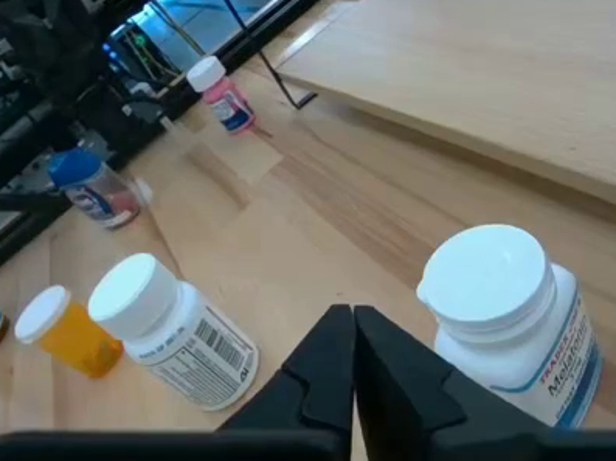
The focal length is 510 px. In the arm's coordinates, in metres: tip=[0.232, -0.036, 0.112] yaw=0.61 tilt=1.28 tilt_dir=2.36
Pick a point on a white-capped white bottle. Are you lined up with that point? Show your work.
White-capped white bottle: at (500, 295)
Where the gripper would land, going straight down: below the image
Gap right in the image ~ 0.027 m
Gap up in the image ~ 0.033 m
Image right, in the arm's axes = (cos(yaw), sin(yaw)) = (cos(0.61), sin(0.61)) = (0.820, 0.573)
Image up, in the arm's axes = (-sin(yaw), cos(yaw)) = (-0.573, 0.820)
Move = gap right * image right + gap up * image up = 0.027 * (0.820, 0.573) + 0.033 * (-0.573, 0.820) = (0.003, 0.043) m
New position = tip + move = (0.232, -0.036) + (0.003, 0.043) = (0.235, 0.007) m
Length of the move = sqrt(0.003**2 + 0.043**2) = 0.043 m
Lined up (within 0.02 m)? 0.043 >= 0.02, so no
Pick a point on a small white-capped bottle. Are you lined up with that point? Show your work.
Small white-capped bottle: at (185, 342)
Where the gripper would land, going straight down: below the image
Gap right in the image ~ -0.128 m
Gap up in the image ~ 0.094 m
Image right, in the arm's axes = (cos(yaw), sin(yaw)) = (cos(0.61), sin(0.61)) = (0.820, 0.573)
Image up, in the arm's axes = (-sin(yaw), cos(yaw)) = (-0.573, 0.820)
Move = gap right * image right + gap up * image up = -0.128 * (0.820, 0.573) + 0.094 * (-0.573, 0.820) = (-0.159, 0.004) m
New position = tip + move = (0.232, -0.036) + (-0.159, 0.004) = (0.073, -0.032) m
Length of the move = sqrt((-0.159)**2 + 0.004**2) = 0.159 m
Lined up (within 0.02 m)? 0.159 >= 0.02, so no
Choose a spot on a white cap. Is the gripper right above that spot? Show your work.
White cap: at (134, 297)
Where the gripper would land, going straight down: below the image
Gap right in the image ~ -0.129 m
Gap up in the image ~ 0.096 m
Image right, in the arm's axes = (cos(yaw), sin(yaw)) = (cos(0.61), sin(0.61)) = (0.820, 0.573)
Image up, in the arm's axes = (-sin(yaw), cos(yaw)) = (-0.573, 0.820)
Move = gap right * image right + gap up * image up = -0.129 * (0.820, 0.573) + 0.096 * (-0.573, 0.820) = (-0.161, 0.005) m
New position = tip + move = (0.232, -0.036) + (-0.161, 0.005) = (0.071, -0.031) m
Length of the move = sqrt((-0.161)**2 + 0.005**2) = 0.161 m
Lined up (within 0.02 m)? 0.161 >= 0.02, so no
